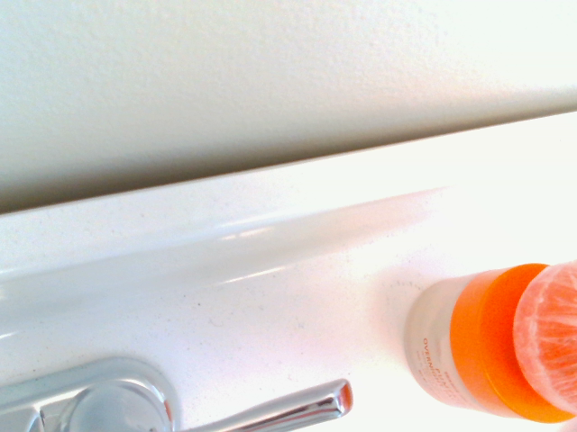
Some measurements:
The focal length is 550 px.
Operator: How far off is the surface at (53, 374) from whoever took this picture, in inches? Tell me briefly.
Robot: The distance from the camera to the surface at (53, 374) is 8.1 inches.
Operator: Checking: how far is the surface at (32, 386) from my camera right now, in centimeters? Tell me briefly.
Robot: Measured from the camera, the surface at (32, 386) is 20.2 centimeters away.
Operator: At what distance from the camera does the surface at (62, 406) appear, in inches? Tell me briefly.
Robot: The distance from the camera to the surface at (62, 406) is 7.9 inches.
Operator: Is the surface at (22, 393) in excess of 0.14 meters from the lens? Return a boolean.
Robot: True
